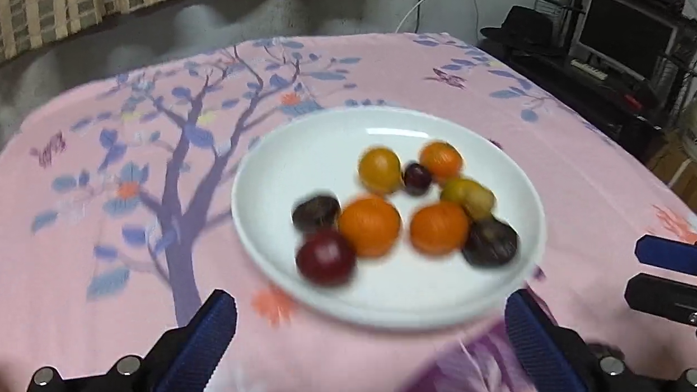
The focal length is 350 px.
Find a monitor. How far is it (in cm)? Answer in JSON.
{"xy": [618, 32], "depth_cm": 103.5}
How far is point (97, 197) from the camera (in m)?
0.266
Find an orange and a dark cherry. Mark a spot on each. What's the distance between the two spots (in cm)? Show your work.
Orange: at (369, 222), depth ~ 23.0 cm
Dark cherry: at (326, 260), depth ~ 20.5 cm
Difference across the image ~ 3.4 cm
Depth difference = 23.0 - 20.5 = 2.5 cm
Straight-line distance = sqrt(difference across the image**2 + depth difference**2) = sqrt(3.4**2 + 2.5**2) = 4.2 cm
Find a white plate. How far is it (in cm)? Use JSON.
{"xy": [403, 290], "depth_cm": 23.1}
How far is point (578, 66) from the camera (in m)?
0.992
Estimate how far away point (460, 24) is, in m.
1.189
